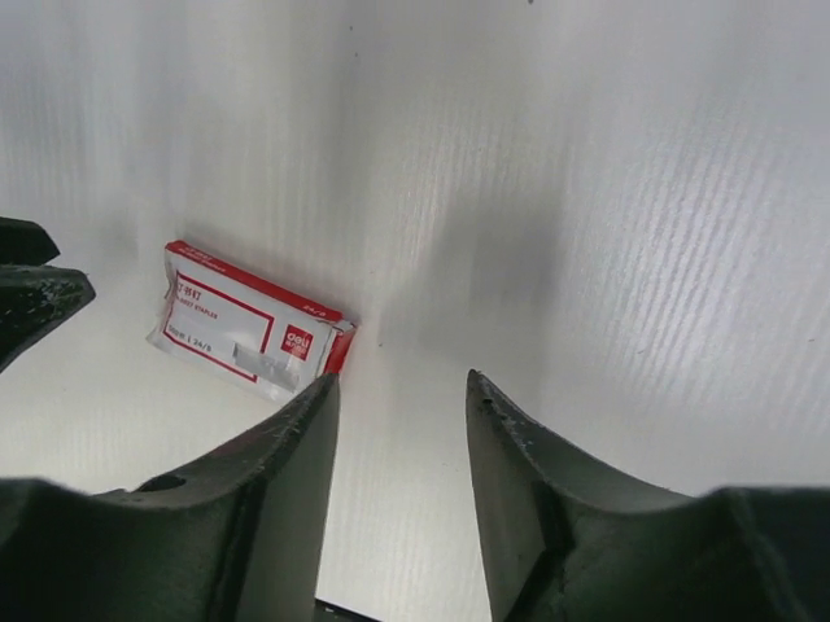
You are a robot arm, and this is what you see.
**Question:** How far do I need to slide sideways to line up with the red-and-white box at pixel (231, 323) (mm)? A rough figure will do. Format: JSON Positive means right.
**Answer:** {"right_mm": -61}

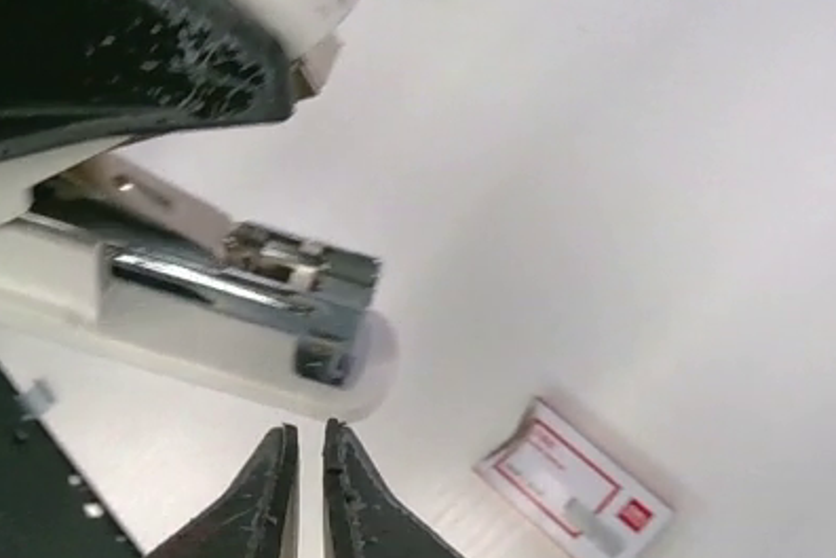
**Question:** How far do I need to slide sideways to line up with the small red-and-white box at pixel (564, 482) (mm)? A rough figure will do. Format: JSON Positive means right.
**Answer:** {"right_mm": 95}

